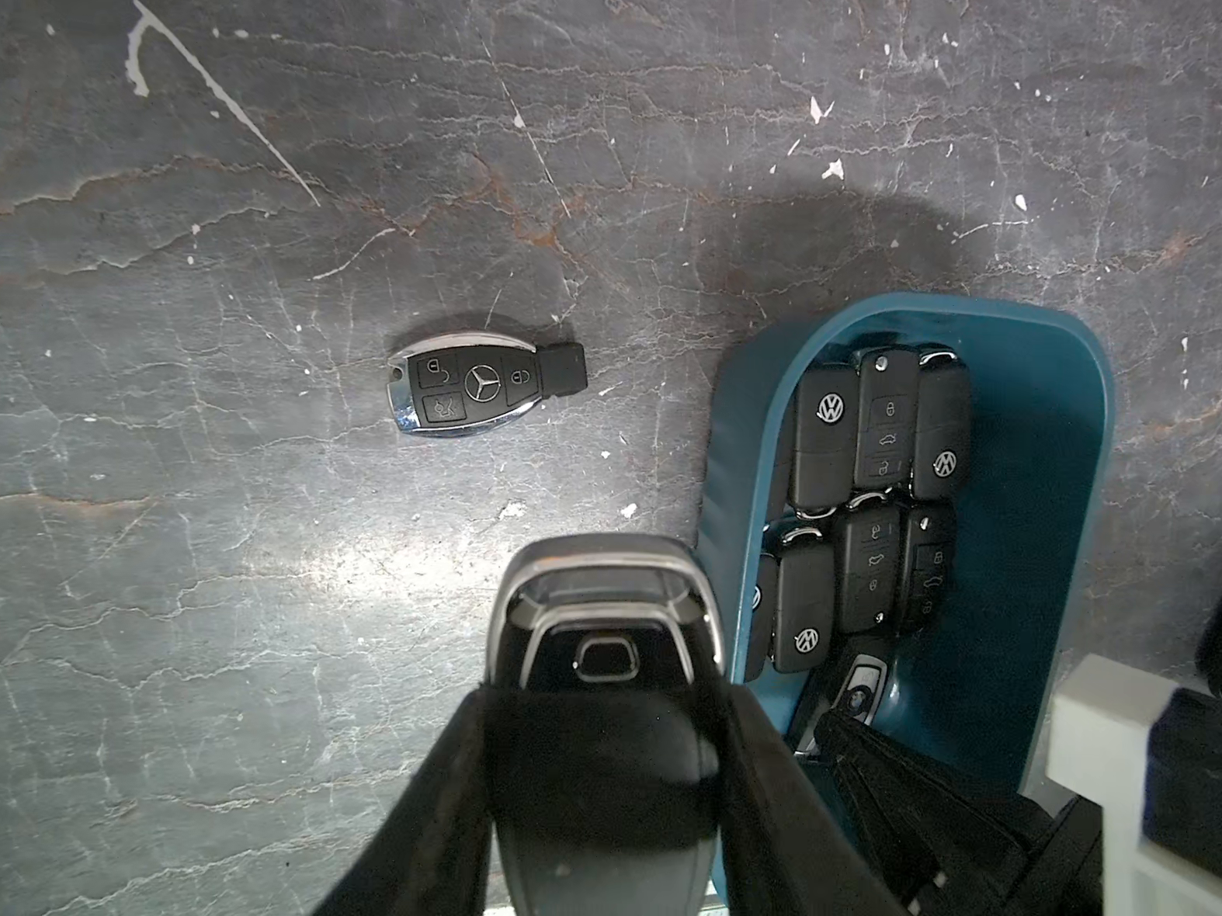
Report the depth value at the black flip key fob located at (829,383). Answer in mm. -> 230 mm
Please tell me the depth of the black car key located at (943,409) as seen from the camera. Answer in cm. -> 25.0 cm
